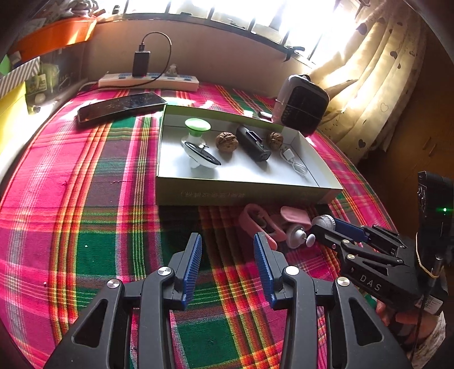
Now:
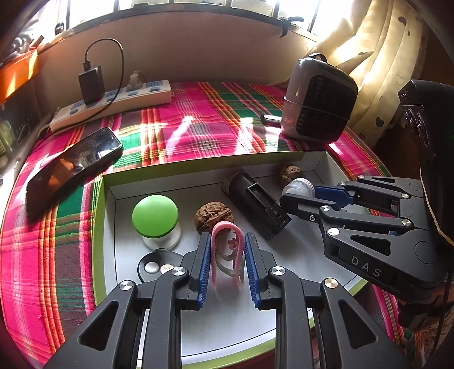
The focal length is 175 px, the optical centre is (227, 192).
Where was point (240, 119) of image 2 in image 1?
[243, 110]
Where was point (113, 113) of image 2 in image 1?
[153, 87]
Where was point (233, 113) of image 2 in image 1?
[239, 107]
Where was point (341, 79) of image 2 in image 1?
[316, 90]
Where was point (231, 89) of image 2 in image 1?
[239, 94]
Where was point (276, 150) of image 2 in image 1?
hidden
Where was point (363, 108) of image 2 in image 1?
[346, 128]
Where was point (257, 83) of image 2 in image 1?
[259, 94]
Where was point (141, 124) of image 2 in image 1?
[176, 98]
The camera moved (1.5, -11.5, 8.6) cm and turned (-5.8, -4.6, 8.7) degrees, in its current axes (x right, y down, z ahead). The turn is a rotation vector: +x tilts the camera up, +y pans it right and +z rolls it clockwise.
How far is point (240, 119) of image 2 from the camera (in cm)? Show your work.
Match in image 1: (243, 110)
Lens distortion: too large to triangulate
Estimated depth ~ 26.6 cm
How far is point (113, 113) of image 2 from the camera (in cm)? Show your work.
Match in image 1: (153, 87)
Lens distortion: too large to triangulate
Estimated depth ~ 23.9 cm
